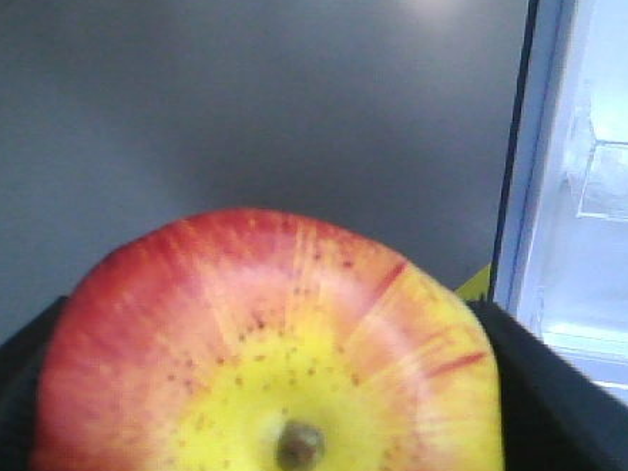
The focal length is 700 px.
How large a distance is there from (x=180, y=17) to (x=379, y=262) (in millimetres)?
2314

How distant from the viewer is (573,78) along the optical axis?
554 millimetres

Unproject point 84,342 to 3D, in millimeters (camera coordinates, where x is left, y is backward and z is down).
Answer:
(29, -90, 13)

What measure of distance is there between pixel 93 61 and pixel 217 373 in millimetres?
2208

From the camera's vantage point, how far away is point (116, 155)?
1.800 meters

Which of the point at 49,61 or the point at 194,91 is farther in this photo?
the point at 49,61

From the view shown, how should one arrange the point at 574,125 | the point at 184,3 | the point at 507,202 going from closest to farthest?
the point at 574,125, the point at 507,202, the point at 184,3

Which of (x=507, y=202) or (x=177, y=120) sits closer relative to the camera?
(x=507, y=202)

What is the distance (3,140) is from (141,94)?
0.395 metres

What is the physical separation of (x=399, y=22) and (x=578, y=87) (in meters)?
1.651

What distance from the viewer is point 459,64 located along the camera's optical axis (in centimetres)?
194.0

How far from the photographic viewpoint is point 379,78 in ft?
6.317

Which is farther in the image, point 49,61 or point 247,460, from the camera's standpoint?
point 49,61

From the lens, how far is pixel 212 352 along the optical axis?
0.291 ft

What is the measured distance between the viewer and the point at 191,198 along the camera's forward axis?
1666 millimetres

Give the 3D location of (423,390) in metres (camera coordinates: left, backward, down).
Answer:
(-0.014, -0.091, 0.019)

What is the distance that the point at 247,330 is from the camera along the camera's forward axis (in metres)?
0.091

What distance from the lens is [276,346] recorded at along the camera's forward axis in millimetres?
91

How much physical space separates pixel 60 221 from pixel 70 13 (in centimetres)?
103.0

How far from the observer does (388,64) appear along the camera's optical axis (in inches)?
77.53

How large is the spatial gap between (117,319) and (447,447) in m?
0.044

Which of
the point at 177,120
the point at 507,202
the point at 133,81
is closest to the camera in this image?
the point at 507,202

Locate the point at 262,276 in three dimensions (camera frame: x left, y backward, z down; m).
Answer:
(0.007, -0.094, 0.005)
